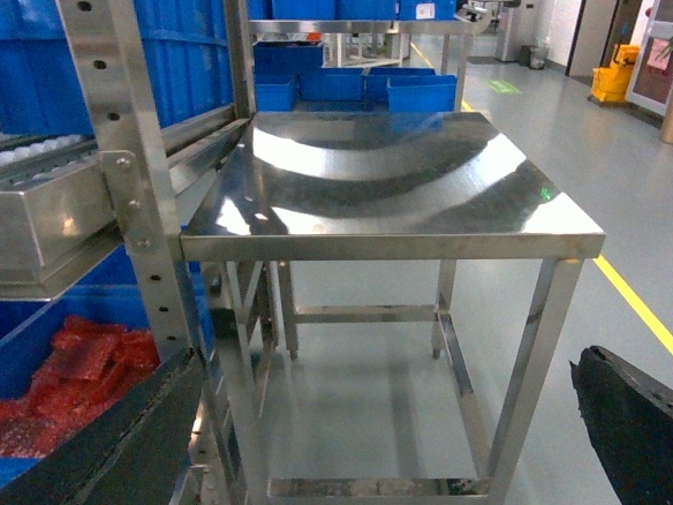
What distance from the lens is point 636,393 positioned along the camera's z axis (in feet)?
0.271

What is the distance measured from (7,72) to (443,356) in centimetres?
132.8

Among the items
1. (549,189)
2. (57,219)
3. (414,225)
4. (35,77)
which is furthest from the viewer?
(35,77)

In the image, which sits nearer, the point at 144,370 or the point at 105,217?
the point at 105,217

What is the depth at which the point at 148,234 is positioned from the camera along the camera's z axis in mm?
532

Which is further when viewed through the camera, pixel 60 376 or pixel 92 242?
pixel 60 376

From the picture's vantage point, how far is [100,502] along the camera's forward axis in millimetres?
65

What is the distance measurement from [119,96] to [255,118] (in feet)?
2.098

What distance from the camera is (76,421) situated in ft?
2.560

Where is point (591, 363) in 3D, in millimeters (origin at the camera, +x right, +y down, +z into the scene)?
(53, 23, 95)

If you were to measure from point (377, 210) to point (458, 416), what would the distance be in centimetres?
88.3

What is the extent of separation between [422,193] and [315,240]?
207 millimetres

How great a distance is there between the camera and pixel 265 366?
1393 mm

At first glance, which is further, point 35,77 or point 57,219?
point 35,77

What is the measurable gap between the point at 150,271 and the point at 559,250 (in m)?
0.508

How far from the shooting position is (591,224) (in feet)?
1.923

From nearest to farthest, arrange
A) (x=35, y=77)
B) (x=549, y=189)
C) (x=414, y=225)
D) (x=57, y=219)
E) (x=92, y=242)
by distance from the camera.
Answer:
(x=57, y=219), (x=92, y=242), (x=414, y=225), (x=549, y=189), (x=35, y=77)

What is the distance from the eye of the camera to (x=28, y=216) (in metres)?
0.382

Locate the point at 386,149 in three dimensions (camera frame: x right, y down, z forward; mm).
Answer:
(95, -195, 878)

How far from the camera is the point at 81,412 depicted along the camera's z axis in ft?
2.630

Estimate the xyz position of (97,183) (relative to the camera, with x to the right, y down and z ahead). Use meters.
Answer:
(-0.248, -0.071, 0.483)

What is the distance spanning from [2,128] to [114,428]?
1.003m

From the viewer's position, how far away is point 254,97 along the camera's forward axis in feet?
3.619
